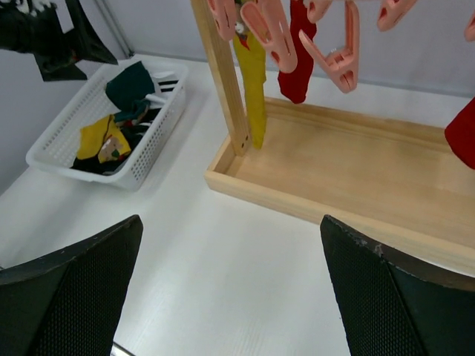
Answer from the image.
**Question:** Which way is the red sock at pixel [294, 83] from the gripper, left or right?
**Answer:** Right.

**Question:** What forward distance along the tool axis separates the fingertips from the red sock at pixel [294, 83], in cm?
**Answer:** 34.6cm.

